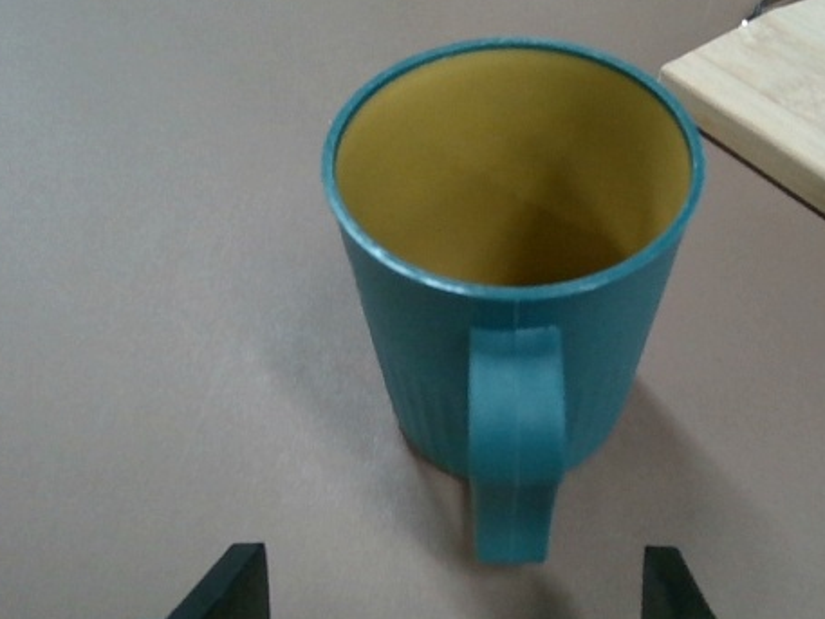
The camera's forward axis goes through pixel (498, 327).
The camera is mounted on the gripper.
hey, could you tell me where the handle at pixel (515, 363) is compared to the gripper's fingertips? i'd like x, y, z in m, with the camera's axes being x right, y down, z forward.

(0.013, -0.055, -0.032)

Quick one: the teal cup relative to the gripper fingertips, in m, axes x right, y down, z forward?

(0.015, -0.107, 0.048)

